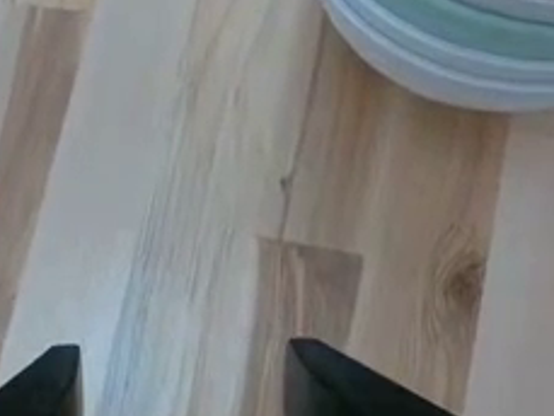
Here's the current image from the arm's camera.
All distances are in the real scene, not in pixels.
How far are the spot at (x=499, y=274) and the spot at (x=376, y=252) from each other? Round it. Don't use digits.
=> Four centimetres
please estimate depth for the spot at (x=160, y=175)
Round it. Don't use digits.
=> Thirty-two centimetres
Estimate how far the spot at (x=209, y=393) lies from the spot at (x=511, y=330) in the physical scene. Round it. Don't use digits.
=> Eleven centimetres
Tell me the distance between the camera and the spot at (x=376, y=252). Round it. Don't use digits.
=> Thirty-one centimetres
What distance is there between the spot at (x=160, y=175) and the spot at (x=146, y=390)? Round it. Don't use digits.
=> Nine centimetres
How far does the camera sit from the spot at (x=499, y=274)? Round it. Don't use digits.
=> Thirty-one centimetres
